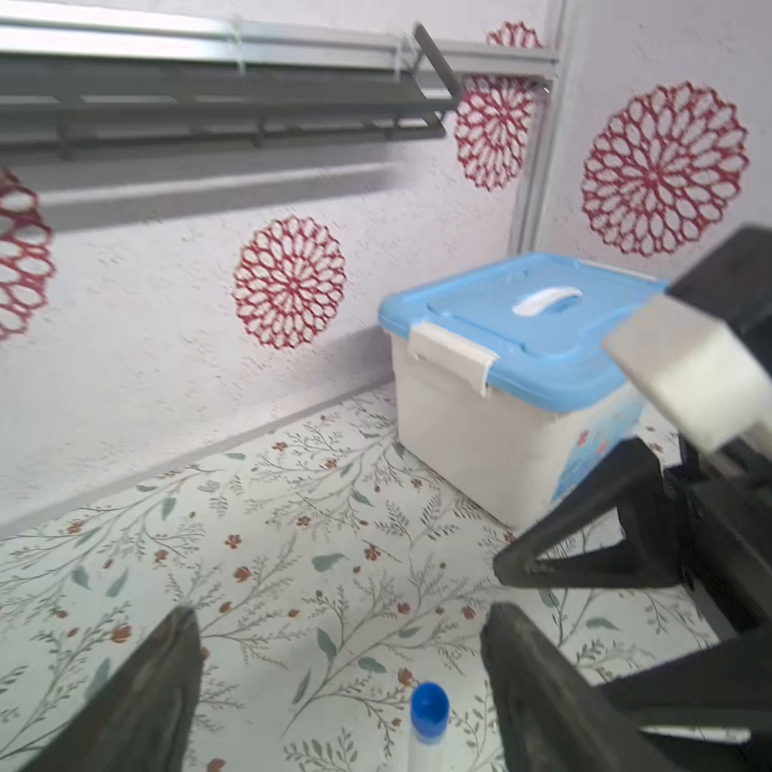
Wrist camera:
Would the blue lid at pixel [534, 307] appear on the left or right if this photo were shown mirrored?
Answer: Left.
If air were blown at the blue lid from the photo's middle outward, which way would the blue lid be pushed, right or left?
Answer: Right.
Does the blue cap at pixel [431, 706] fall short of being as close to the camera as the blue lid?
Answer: No.
